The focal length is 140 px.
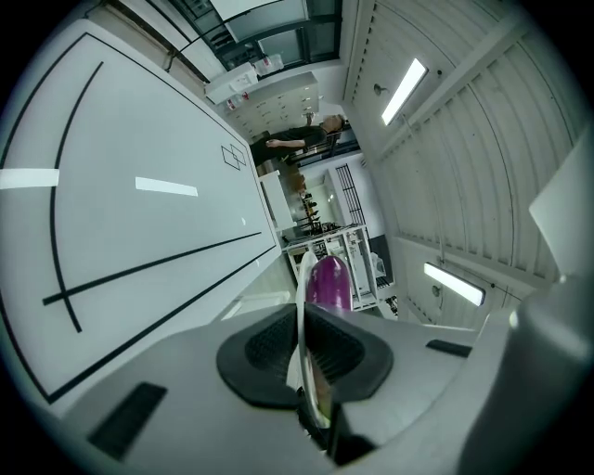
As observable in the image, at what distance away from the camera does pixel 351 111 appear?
278.9 cm

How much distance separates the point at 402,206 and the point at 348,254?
1.60 m

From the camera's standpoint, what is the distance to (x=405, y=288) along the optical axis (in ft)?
10.15

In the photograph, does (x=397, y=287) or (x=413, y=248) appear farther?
(x=397, y=287)

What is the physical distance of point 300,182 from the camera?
5.51 metres

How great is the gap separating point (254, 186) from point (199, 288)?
475 millimetres

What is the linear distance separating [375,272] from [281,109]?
13.491 ft

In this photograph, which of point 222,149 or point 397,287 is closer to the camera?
point 222,149

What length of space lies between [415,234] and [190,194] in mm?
3403

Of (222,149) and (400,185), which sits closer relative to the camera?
(222,149)

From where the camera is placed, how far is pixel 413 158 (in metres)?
1.75

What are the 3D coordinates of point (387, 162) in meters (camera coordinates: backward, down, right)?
(-2.552, -1.630, 1.956)

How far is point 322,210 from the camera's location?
18.036ft

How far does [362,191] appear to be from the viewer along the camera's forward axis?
201.57 inches

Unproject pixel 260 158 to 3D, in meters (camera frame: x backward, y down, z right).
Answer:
(-1.552, -0.967, -0.457)

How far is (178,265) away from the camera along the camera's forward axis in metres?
0.18

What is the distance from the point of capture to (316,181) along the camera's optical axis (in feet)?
17.61
